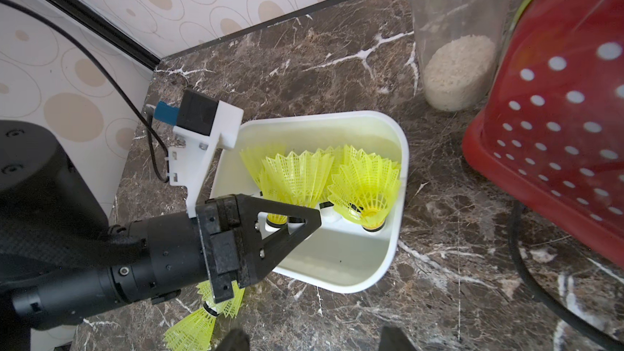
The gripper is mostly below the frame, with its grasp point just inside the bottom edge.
Q1. How far does the TCP still need to travel forward to reach the level of the red dotted toaster at 588,137?
A1. 5.3 centimetres or so.

Q2. How far does the TCP still need to travel forward to reach the level of the box at 381,271?
A2. 9.2 centimetres or so.

Q3. how far is the red dotted toaster at 588,137 off the gripper centerline, left or right?
A3. Best guess: 12.8 centimetres right.

Q4. The box at 381,271, relative to the gripper: left side or right side?
A4. The box at 381,271? right.

